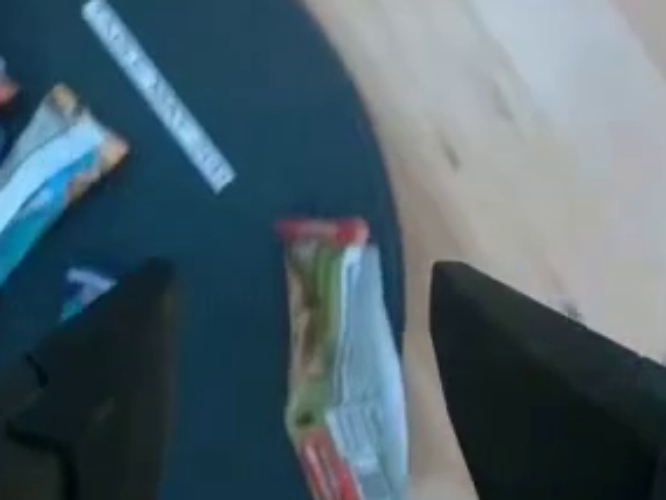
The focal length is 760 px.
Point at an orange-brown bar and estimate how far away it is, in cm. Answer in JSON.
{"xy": [337, 377], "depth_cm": 27.7}
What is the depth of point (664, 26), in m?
0.278
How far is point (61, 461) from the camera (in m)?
0.057
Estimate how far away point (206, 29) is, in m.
0.311
